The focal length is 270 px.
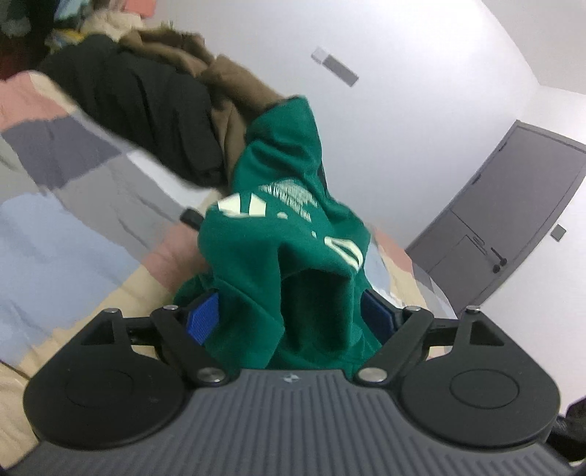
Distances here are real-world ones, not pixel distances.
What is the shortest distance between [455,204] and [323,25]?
1.740m

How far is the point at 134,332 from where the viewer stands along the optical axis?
3.32 inches

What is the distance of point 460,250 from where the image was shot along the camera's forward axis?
178.4 cm

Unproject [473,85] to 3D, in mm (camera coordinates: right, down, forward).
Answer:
(1399, -1219, 1597)

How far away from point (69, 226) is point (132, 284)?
102mm

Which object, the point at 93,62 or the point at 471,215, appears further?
the point at 471,215

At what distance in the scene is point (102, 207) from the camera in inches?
11.04

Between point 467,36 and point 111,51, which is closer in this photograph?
point 111,51

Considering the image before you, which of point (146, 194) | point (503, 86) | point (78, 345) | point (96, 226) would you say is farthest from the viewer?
point (503, 86)

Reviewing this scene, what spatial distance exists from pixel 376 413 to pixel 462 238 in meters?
2.173

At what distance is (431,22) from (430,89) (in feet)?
1.793

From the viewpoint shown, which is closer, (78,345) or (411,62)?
(78,345)

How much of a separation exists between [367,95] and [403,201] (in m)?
0.886

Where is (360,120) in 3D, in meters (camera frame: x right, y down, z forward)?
(0.446, -0.834, 1.771)

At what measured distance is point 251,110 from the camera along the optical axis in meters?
0.593

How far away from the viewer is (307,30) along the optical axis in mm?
1424

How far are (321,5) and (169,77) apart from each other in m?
1.563

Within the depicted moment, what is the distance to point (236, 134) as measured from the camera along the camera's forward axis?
55.0cm

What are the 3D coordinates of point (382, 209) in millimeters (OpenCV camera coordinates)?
(692, -248, 2131)

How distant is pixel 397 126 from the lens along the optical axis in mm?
1795

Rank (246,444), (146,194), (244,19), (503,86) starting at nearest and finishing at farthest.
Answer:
(246,444), (146,194), (244,19), (503,86)

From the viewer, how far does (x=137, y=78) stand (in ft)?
1.327

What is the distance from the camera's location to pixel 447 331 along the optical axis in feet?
0.286
